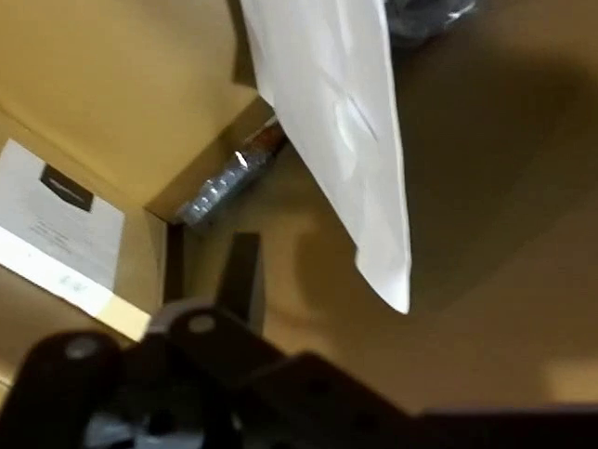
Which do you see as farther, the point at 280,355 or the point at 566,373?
the point at 566,373

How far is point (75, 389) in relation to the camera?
10.0 centimetres

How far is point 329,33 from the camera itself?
0.37 meters

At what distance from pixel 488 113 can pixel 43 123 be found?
41.6cm

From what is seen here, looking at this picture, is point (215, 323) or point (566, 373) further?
point (566, 373)

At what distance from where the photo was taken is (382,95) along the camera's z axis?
1.080ft

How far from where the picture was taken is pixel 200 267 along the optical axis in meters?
0.68

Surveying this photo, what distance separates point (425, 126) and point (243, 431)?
0.46m

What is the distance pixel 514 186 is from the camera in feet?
1.46

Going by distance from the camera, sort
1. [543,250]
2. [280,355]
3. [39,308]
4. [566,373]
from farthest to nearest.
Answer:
[39,308], [543,250], [566,373], [280,355]

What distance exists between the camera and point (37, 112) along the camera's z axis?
648mm

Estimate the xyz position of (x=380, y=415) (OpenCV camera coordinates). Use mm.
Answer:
(10, 24, 87)

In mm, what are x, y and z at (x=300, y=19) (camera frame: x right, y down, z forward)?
(1, -126, 413)

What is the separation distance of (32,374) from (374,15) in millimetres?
237

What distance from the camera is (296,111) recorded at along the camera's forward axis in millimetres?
508

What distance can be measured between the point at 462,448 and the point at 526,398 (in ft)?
1.07

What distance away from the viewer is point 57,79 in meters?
0.63

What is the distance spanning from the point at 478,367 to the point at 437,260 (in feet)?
0.27

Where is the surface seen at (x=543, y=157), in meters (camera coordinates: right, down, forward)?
(0.161, -0.044, 0.441)

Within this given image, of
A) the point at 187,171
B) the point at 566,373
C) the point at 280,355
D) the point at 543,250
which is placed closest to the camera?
the point at 280,355

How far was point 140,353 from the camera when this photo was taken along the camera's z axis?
11.8cm

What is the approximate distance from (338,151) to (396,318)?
0.397ft
